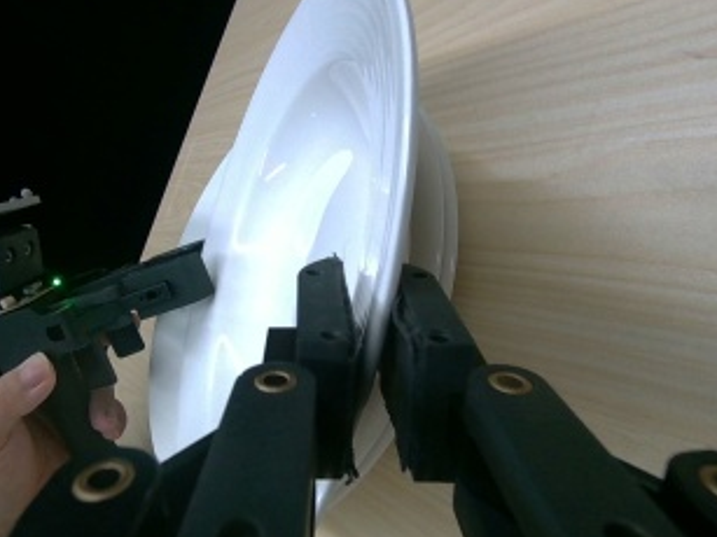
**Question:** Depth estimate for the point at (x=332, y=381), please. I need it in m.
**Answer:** The depth of the point at (x=332, y=381) is 0.077 m.

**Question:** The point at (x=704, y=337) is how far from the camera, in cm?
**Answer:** The distance from the camera to the point at (x=704, y=337) is 14.1 cm.

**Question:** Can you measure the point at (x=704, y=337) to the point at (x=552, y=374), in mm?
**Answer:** In the real scene, the point at (x=704, y=337) and the point at (x=552, y=374) are separated by 42 mm, point to point.

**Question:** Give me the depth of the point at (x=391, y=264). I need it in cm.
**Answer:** In this image, the depth of the point at (x=391, y=264) is roughly 8.9 cm.

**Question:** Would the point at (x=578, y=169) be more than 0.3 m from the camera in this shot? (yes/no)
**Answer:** no

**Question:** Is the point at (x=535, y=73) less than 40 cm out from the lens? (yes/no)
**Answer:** yes

